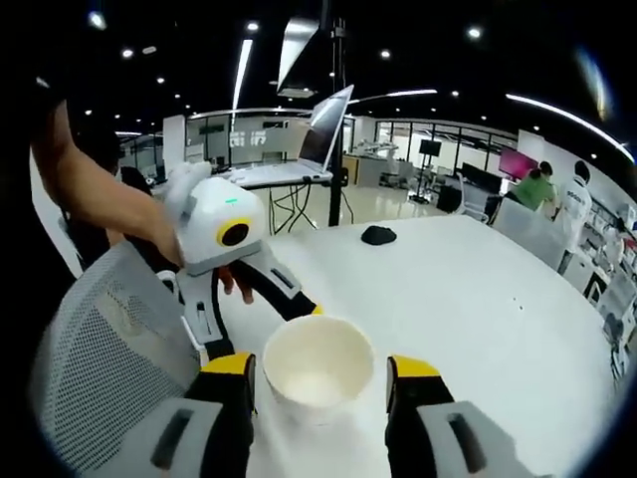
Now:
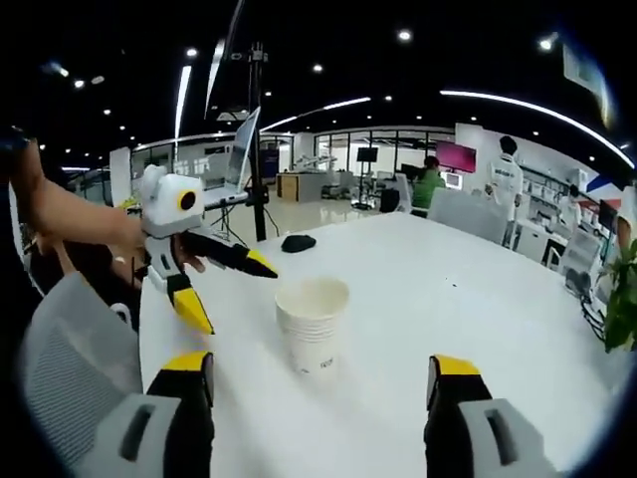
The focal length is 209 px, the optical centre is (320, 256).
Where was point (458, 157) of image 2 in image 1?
[520, 167]
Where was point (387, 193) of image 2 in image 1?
[447, 191]
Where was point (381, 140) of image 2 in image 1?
[443, 135]
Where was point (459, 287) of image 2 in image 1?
[524, 311]
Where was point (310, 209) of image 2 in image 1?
[367, 194]
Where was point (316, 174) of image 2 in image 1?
[376, 160]
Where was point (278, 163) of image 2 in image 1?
hidden
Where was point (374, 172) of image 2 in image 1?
[434, 166]
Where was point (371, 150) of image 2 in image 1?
[434, 144]
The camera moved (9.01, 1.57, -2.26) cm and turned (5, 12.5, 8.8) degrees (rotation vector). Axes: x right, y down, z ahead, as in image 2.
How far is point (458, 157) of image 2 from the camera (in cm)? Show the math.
In image 1: (520, 167)
Lens distortion: too large to triangulate
Estimated depth ≈ 213.7 cm
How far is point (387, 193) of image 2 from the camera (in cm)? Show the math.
In image 1: (447, 191)
Lens distortion: too large to triangulate
Estimated depth ≈ 394.7 cm
